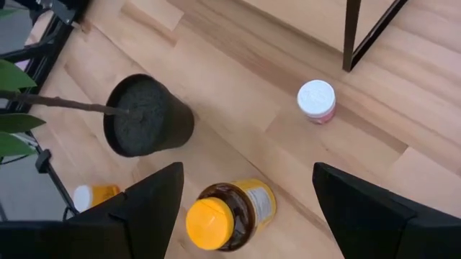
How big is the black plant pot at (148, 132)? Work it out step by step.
Actual size ≈ 12.6 cm
Edge pixels: (103, 124), (184, 103)
Size in the image = √((184 - 103)² + (124 - 103)²) = 84 px
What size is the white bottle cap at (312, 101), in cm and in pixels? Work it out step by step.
Actual size ≈ 3.8 cm
Edge pixels: (303, 111), (330, 85)
Size in the image = √((330 - 303)² + (111 - 85)²) = 37 px
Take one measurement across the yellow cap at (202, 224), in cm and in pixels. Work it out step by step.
Actual size ≈ 4.8 cm
Edge pixels: (186, 224), (233, 224)
Size in the image = 233 - 186 = 47 px
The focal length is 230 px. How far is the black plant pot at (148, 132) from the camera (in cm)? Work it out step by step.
Depth = focal length · actual size / size in the image = 230 · 12.6 / 84 = 34.5 cm
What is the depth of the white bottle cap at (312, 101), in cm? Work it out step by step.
Depth = focal length · actual size / size in the image = 230 · 3.8 / 37 = 23.6 cm
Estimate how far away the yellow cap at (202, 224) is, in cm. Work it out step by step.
Depth = focal length · actual size / size in the image = 230 · 4.8 / 47 = 23.5 cm
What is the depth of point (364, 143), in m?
0.294
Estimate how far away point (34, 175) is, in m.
0.599
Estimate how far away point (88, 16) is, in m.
0.578
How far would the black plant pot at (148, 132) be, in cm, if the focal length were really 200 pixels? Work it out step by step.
Depth = focal length · actual size / size in the image = 200 · 12.6 / 84 = 30.0 cm
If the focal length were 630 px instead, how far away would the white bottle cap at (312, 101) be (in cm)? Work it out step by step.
Depth = focal length · actual size / size in the image = 630 · 3.8 / 37 = 64.7 cm
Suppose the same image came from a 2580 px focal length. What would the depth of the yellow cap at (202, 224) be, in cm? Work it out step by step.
Depth = focal length · actual size / size in the image = 2580 · 4.8 / 47 = 263.5 cm
